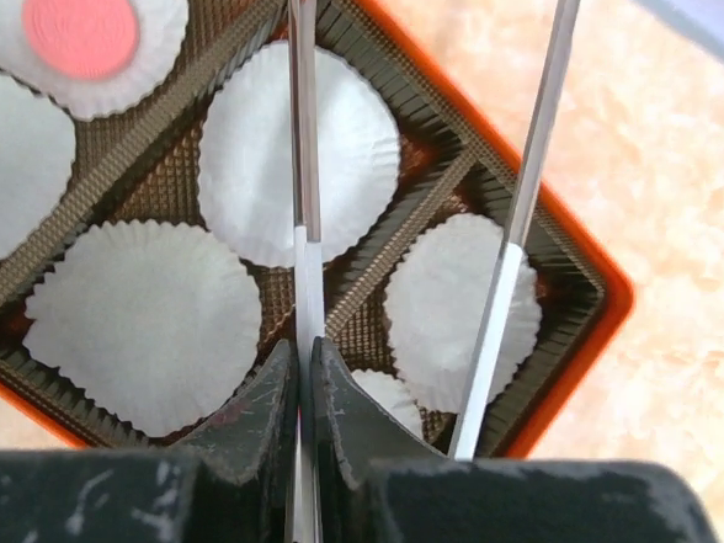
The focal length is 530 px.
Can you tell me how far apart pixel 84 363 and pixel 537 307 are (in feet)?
0.712

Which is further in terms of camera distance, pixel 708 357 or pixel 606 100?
pixel 708 357

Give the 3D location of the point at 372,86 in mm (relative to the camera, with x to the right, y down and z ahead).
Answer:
(4, -86, 249)

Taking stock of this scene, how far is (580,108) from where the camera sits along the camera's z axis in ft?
1.042

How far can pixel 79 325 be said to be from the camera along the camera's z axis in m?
0.215

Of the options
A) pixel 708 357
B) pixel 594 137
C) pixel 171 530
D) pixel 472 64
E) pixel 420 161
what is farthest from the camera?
pixel 708 357

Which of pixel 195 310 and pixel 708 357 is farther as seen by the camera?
pixel 708 357

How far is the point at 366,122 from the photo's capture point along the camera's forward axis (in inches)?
9.90

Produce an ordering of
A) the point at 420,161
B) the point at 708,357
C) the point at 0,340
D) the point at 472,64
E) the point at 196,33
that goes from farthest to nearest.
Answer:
the point at 708,357, the point at 472,64, the point at 420,161, the point at 196,33, the point at 0,340

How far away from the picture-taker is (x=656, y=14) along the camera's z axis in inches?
13.23

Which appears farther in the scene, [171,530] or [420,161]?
[420,161]

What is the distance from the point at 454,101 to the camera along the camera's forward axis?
0.776 ft

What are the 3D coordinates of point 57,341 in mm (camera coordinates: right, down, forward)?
(-127, 29, 211)

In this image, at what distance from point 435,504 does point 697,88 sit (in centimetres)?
39.9

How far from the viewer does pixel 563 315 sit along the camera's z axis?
0.899ft

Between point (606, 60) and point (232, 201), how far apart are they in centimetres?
23.8

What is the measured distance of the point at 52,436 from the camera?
0.225m

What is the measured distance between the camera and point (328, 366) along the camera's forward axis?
11.7 centimetres

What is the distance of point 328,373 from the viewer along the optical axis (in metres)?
0.112

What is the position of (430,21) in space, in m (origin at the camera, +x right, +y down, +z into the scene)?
(0.035, -0.131, 0.282)

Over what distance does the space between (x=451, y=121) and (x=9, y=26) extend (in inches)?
7.52

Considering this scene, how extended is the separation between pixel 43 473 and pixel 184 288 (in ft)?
0.672

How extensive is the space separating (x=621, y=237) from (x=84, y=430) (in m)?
0.308
